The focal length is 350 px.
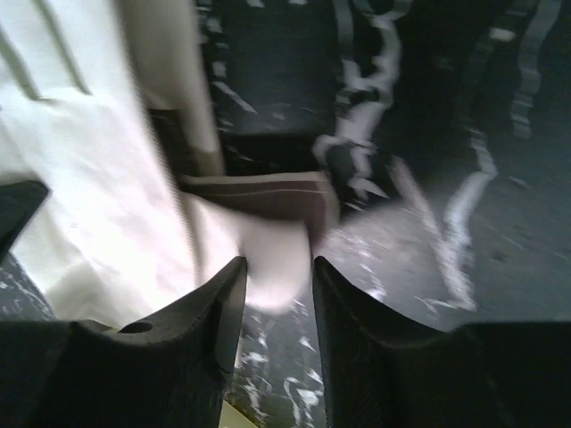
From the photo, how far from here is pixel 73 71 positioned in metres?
0.138

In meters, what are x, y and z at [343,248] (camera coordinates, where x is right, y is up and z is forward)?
(0.026, -0.014, 0.161)

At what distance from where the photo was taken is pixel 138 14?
0.123 meters

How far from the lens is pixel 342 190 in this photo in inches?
5.66

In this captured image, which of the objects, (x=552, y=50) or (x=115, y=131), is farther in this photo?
(x=115, y=131)

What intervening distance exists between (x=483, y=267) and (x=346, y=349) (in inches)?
3.68

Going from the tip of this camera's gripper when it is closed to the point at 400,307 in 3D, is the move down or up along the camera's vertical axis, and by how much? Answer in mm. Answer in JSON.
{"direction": "down", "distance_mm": 24}

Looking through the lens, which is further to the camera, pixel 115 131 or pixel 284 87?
pixel 115 131

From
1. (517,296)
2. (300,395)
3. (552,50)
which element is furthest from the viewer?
(300,395)

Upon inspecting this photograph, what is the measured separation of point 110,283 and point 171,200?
0.100 metres

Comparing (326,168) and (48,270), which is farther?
(48,270)

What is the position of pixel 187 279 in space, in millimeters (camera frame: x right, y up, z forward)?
(-54, -34, 193)

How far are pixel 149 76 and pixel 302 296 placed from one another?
0.416 feet

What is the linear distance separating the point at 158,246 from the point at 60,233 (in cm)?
7.0

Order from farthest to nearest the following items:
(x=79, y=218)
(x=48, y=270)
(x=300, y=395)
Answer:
1. (x=300, y=395)
2. (x=48, y=270)
3. (x=79, y=218)

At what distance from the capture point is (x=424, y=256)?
149 mm

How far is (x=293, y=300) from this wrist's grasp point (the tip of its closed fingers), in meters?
0.051

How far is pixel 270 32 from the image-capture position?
118 millimetres

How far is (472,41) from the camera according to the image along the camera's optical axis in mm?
102

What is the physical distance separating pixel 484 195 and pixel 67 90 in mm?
171

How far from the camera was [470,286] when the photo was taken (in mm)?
150

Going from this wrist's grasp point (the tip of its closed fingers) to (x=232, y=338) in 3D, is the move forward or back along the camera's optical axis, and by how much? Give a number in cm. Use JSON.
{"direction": "back", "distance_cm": 3.6}

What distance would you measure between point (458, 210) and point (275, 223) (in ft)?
0.241

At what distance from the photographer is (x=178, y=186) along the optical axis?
0.523 feet

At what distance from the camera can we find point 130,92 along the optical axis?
0.135 meters

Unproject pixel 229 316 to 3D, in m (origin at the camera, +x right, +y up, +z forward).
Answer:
(-0.017, -0.030, 0.107)

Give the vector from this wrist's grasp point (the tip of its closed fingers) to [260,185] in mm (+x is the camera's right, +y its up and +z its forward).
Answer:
(-9, 33, 1)
